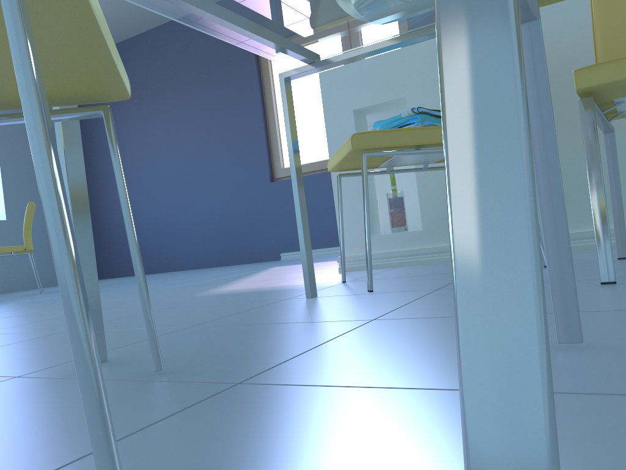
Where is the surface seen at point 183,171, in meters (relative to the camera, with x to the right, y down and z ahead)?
(-1.31, -0.64, 5.45)

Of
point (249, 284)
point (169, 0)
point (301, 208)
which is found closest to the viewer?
point (169, 0)

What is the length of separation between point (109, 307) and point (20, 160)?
176 inches

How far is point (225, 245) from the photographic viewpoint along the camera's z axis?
5.23 metres

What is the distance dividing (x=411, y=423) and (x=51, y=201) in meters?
0.28

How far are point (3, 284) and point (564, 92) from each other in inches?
206

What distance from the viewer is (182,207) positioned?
5478 mm

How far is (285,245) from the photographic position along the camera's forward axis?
16.0 ft

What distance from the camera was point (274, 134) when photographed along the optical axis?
494 centimetres

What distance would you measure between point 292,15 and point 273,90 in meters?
4.00

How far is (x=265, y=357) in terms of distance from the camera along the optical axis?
2.22 feet

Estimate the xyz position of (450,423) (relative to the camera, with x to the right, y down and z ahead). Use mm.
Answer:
(95, 130, 375)

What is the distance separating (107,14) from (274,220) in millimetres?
2530

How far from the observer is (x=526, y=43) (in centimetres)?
52

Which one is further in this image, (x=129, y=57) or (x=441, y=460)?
(x=129, y=57)

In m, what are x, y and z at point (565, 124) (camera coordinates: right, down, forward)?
(0.81, -0.35, 1.73)

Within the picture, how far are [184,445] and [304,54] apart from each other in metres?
1.01

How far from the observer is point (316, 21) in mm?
1099

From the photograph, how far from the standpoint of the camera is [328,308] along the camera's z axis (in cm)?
108

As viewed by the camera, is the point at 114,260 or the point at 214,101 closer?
the point at 214,101

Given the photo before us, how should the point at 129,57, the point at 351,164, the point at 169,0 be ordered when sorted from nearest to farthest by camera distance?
the point at 169,0
the point at 351,164
the point at 129,57

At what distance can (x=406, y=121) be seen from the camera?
1.40 m

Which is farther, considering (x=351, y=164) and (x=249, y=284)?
(x=249, y=284)
